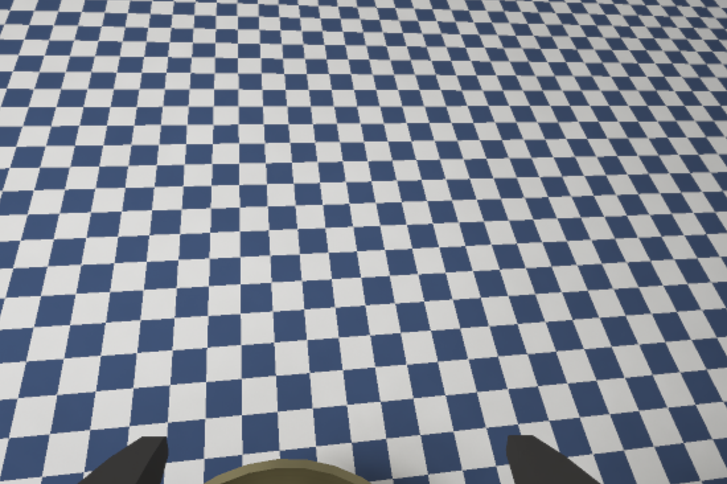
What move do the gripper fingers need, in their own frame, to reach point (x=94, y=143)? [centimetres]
Left by 15.2 cm, then up by 4.4 cm, then forward by 19.4 cm.

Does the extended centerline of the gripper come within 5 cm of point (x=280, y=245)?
Yes.

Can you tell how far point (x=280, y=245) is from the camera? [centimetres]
27.6 cm.

